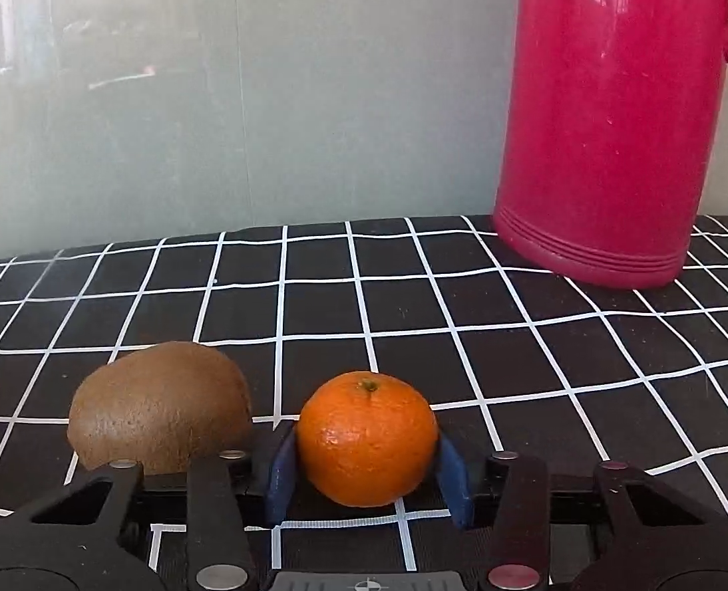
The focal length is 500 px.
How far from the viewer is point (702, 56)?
0.195m

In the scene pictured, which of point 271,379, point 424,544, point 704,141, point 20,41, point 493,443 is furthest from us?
point 20,41

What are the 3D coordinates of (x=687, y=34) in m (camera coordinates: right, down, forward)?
(0.164, -0.136, 0.189)

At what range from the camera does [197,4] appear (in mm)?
265

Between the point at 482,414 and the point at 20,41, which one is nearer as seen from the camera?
the point at 482,414

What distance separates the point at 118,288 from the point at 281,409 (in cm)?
13.6

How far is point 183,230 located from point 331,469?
27.1cm

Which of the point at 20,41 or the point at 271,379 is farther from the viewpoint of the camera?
the point at 20,41

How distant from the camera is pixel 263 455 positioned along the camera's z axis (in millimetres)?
109

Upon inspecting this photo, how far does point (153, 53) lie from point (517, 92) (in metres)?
0.230

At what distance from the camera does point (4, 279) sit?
0.264 meters

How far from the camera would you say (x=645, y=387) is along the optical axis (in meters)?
0.188

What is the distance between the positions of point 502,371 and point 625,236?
11.6 centimetres

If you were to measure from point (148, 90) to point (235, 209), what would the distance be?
106 millimetres

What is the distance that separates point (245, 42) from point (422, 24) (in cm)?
11.4

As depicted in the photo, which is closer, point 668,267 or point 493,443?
point 493,443

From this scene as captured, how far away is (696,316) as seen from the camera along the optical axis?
0.761 feet

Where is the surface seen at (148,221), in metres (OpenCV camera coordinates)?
(-0.157, -0.055, 0.337)

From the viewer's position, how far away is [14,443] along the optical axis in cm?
15.8

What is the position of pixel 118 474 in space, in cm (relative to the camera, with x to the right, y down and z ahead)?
(-5.0, 3.6, 8.7)

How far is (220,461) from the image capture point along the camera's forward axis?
0.098 metres

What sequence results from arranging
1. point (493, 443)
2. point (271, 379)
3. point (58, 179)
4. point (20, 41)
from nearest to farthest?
point (493, 443), point (271, 379), point (20, 41), point (58, 179)

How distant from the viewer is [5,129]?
0.281 m
